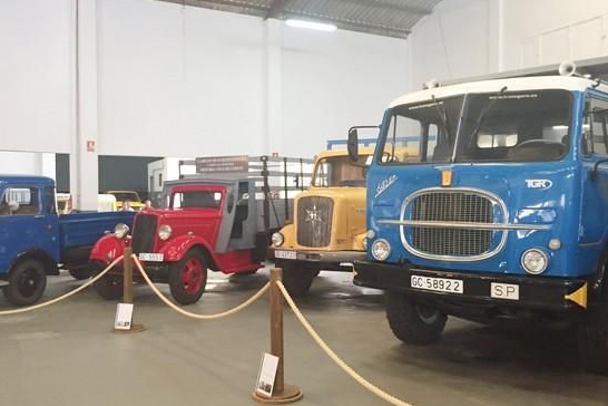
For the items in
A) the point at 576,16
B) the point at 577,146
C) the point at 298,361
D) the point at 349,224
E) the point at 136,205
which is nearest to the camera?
the point at 577,146

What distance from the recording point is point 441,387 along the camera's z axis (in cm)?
428

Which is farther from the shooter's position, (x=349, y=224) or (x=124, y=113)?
(x=124, y=113)

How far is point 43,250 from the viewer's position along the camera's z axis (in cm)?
798

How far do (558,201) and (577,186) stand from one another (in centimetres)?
16

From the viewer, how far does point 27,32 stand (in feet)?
42.7

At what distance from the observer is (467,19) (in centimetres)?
1520

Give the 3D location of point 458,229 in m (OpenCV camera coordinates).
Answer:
(1.15, 0.19, 4.34)

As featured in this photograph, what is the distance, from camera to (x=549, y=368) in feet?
15.6

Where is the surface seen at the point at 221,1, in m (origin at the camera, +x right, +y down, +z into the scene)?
(-2.13, -5.15, 15.06)

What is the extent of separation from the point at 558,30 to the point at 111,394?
38.9 feet

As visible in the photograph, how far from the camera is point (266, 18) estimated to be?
1568 cm

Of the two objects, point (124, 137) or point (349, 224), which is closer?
point (349, 224)

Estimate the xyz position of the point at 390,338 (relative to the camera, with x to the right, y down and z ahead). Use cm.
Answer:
(85, 133, 576)

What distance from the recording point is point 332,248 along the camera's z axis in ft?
23.6

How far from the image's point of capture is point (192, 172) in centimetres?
1510

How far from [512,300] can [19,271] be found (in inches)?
248

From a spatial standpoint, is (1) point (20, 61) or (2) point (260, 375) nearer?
(2) point (260, 375)

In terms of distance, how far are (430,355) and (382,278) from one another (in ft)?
3.25

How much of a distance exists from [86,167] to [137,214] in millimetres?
6015

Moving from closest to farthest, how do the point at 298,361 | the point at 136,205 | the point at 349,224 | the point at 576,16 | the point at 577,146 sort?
the point at 577,146 < the point at 298,361 < the point at 349,224 < the point at 576,16 < the point at 136,205

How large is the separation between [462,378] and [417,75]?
14033mm

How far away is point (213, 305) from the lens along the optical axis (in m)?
7.68
